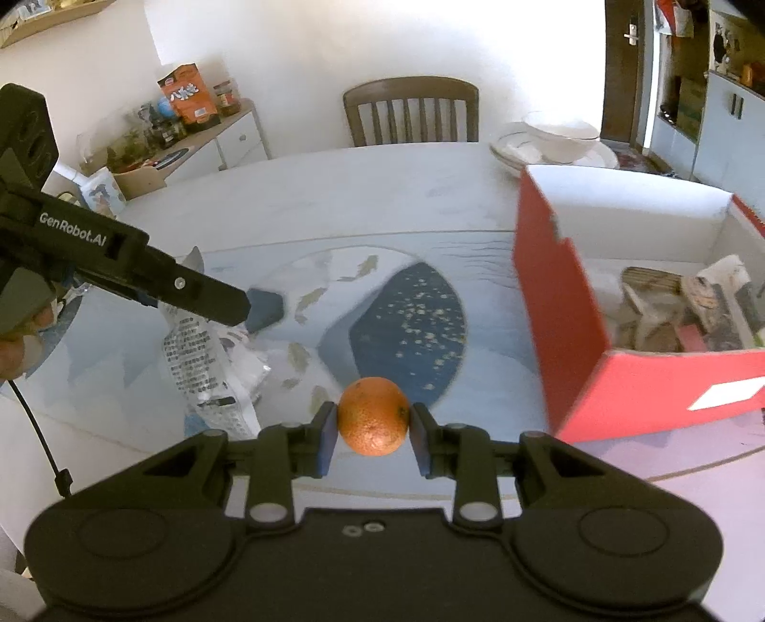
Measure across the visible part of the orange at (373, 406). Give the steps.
Actual size ~ 3.0 cm
Edges: (372, 456), (374, 376)
Size in the image = sqrt((374 - 372)**2 + (456 - 376)**2) = 80 px
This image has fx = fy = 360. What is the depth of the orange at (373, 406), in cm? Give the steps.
Distance = focal length * actual size / size in the image = 360 * 3.0 / 80 = 13.5 cm
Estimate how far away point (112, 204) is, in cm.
66.8
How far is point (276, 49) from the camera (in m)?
0.930
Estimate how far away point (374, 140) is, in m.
1.151
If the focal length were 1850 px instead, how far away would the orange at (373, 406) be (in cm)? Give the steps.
Distance = focal length * actual size / size in the image = 1850 * 3.0 / 80 = 69.4 cm
